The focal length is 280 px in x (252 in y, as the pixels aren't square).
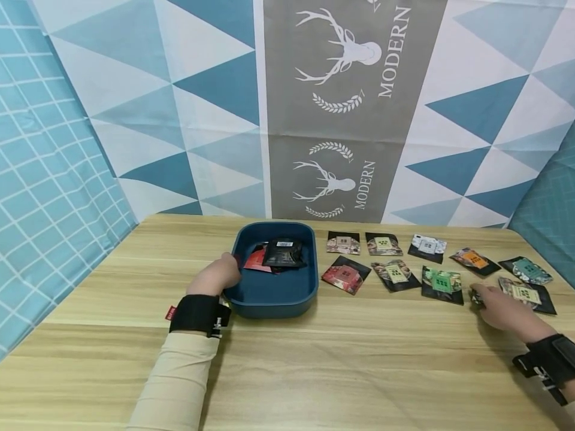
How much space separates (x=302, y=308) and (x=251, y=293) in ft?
0.323

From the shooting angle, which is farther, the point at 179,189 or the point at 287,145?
the point at 179,189

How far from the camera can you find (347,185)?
0.671 m

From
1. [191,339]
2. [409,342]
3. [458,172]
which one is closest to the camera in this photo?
[191,339]

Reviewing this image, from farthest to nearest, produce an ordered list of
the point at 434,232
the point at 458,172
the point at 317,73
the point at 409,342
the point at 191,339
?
the point at 434,232, the point at 458,172, the point at 317,73, the point at 409,342, the point at 191,339

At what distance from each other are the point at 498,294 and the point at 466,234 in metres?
0.293

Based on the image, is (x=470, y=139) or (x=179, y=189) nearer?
(x=470, y=139)

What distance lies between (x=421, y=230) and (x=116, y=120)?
0.754 m

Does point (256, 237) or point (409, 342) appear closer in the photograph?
point (409, 342)

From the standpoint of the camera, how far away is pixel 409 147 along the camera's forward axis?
58.7 centimetres

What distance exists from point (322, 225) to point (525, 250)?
51.0 cm

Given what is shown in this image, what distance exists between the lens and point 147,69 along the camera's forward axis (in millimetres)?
558

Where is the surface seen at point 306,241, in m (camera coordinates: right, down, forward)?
(0.047, 0.068, 0.652)

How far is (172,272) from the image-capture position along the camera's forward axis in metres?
0.594

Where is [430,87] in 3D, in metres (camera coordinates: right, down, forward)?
(0.273, -0.274, 0.506)

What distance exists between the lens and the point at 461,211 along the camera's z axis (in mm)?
687

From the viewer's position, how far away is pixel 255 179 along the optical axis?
69.2 centimetres

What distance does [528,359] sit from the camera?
35.4 cm

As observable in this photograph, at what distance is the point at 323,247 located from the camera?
25.59 inches

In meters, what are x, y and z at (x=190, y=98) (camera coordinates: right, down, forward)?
(-0.193, -0.262, 0.585)

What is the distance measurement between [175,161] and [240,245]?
0.269 meters

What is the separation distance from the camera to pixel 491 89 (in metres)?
0.491

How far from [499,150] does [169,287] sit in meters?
0.746
